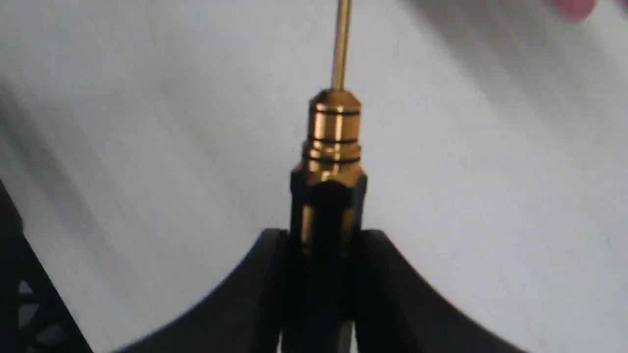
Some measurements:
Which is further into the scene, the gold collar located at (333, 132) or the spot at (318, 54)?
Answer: spot at (318, 54)
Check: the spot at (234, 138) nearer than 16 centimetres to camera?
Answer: no
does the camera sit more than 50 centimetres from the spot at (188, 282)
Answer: no
